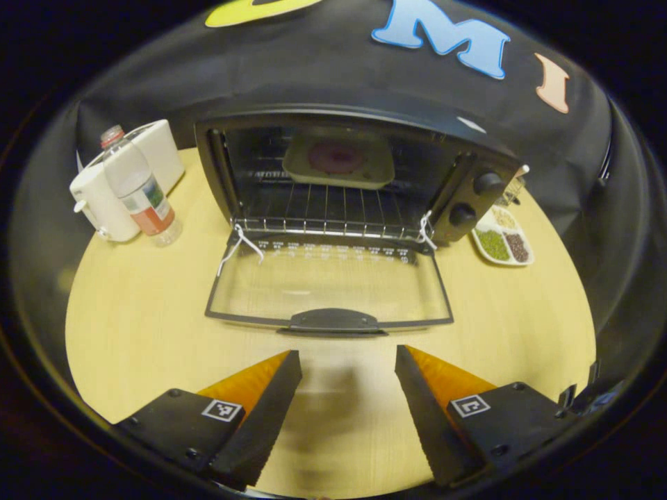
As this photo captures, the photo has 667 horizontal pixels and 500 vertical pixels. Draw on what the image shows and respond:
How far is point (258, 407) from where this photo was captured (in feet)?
0.24

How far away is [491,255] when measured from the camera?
30.4 cm

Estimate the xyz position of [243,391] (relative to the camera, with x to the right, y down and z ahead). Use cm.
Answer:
(-4.8, 8.2, 8.6)

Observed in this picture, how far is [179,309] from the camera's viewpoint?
0.24 m

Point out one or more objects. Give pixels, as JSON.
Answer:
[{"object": "oven", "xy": [342, 187]}]

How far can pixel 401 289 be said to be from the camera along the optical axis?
0.28 m

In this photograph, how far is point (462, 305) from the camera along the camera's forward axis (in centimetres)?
26.5

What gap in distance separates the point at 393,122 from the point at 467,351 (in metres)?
0.31

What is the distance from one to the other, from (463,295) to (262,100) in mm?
376

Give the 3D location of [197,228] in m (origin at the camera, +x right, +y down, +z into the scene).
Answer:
(-0.224, -0.041, 0.316)

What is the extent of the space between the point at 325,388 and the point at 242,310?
0.462ft

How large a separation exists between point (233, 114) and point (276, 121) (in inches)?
1.65

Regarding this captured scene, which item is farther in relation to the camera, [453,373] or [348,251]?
[348,251]

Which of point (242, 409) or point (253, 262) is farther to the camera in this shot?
point (253, 262)

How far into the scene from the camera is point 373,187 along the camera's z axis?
0.29m

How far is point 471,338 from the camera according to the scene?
0.24 m

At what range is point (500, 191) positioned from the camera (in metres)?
0.20
